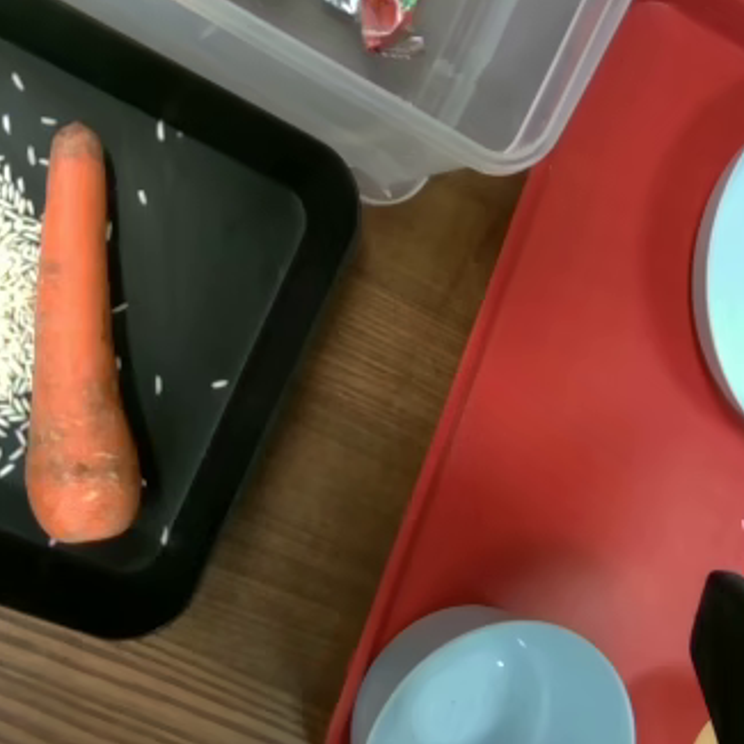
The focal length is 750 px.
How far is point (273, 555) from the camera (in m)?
0.306
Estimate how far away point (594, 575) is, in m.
0.347
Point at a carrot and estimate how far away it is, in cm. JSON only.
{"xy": [81, 479], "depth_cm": 24.5}
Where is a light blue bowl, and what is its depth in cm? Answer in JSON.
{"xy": [488, 685], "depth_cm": 33.0}
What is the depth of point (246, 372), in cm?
29.4
